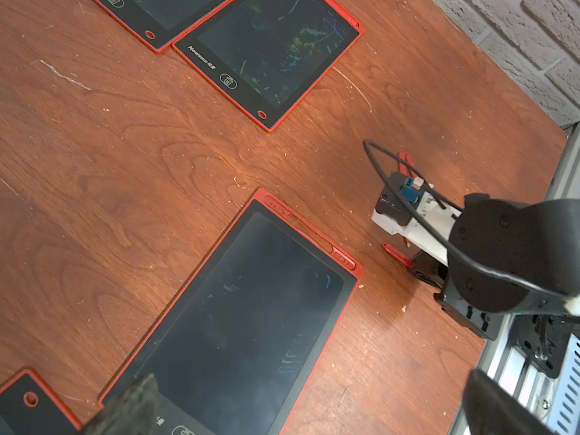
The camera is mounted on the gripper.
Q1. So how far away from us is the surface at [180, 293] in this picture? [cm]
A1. 29.4

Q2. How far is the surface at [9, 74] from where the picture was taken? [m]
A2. 0.309

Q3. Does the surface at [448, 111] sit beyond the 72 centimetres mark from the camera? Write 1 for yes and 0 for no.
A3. 0

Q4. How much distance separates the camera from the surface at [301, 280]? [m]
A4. 0.320

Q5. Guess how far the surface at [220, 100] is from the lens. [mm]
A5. 349

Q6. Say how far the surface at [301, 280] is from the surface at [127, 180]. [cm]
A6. 19.0

